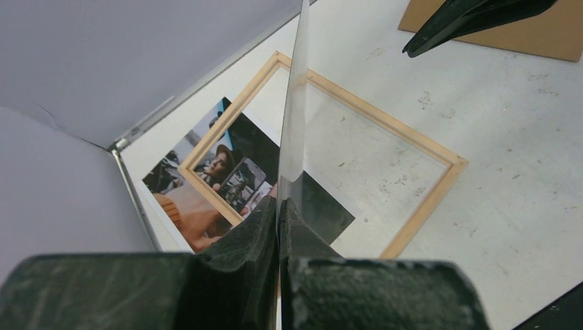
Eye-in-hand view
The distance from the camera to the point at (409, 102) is 555 millimeters.
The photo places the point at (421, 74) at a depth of 564 millimeters.
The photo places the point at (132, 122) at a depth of 726 millimeters.
